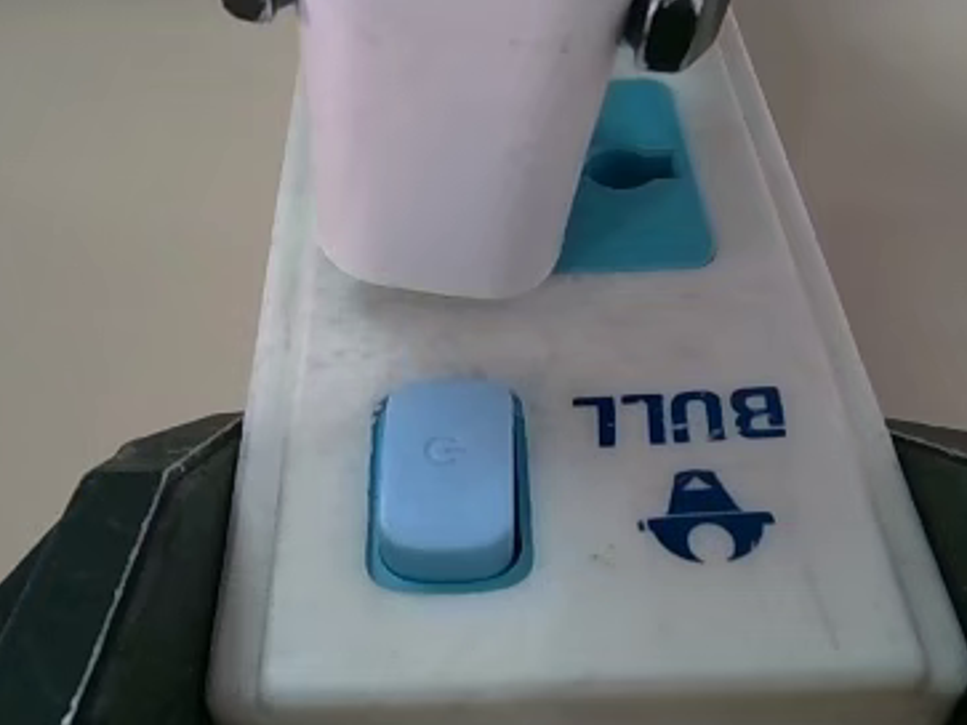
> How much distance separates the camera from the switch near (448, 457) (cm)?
8.4 centimetres from the camera.
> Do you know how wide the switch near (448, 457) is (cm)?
1.1 centimetres, roughly.
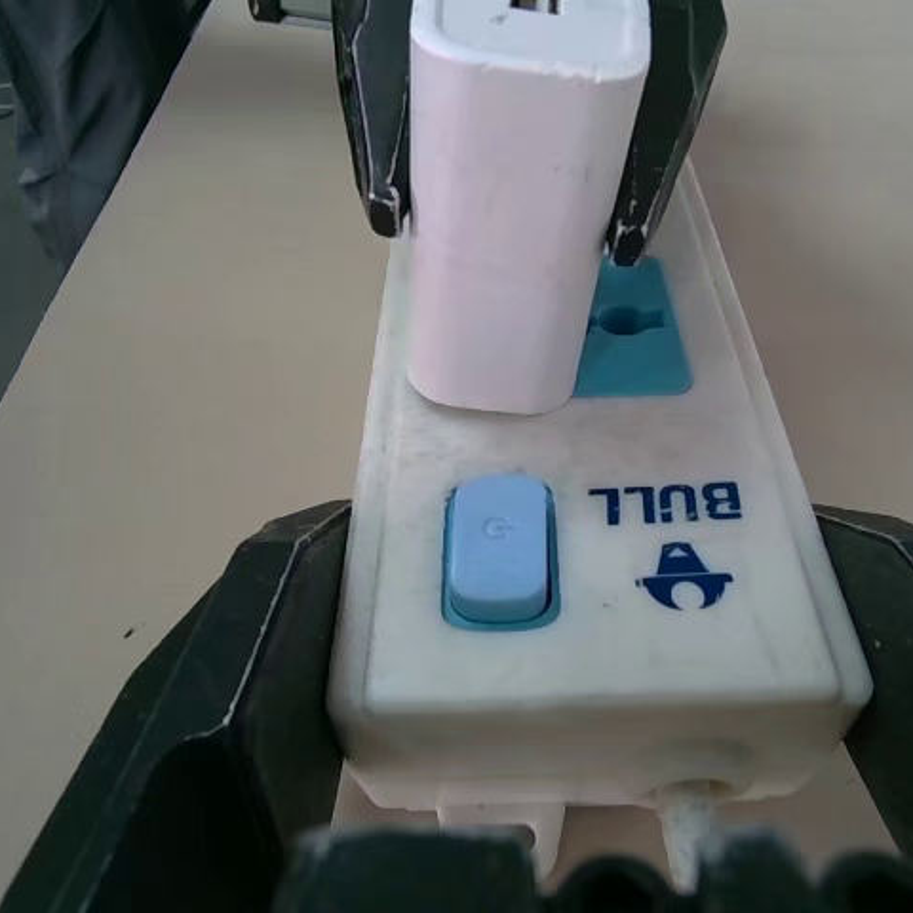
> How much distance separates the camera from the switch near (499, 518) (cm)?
8.3 centimetres from the camera.
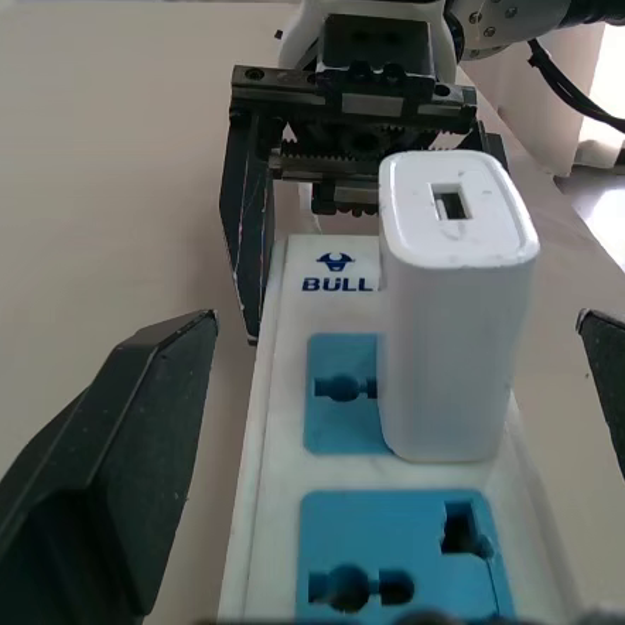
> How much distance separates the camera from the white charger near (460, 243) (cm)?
8.7 centimetres from the camera.
